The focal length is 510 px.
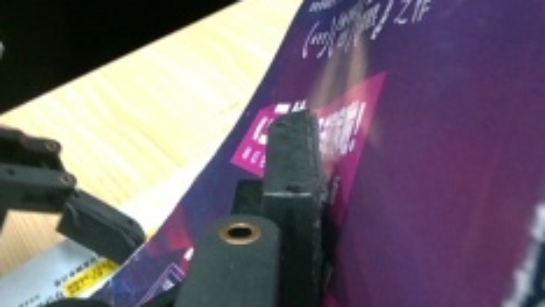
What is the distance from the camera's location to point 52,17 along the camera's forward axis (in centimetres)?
127.3

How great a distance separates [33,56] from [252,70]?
42.43 inches

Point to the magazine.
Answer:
[504,145]

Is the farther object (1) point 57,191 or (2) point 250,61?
(2) point 250,61

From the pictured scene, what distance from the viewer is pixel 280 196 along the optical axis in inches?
3.24

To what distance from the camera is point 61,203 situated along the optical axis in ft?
0.775

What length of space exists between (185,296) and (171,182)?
0.265 m

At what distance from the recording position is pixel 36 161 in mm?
242

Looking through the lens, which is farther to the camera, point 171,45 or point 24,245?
point 171,45

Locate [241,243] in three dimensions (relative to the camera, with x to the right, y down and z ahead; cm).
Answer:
(-0.4, 1.2, 7.2)

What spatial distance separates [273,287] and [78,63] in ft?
4.745

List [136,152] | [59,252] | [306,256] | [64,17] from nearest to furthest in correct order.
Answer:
[306,256] < [59,252] < [136,152] < [64,17]

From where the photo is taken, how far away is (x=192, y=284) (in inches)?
2.52

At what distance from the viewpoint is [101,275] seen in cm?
25.0

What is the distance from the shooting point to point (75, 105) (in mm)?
417

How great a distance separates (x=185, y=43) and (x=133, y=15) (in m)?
1.053

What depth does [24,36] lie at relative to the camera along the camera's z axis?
1.247 m

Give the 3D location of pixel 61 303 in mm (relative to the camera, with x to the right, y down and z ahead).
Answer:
(-26, 19, 65)
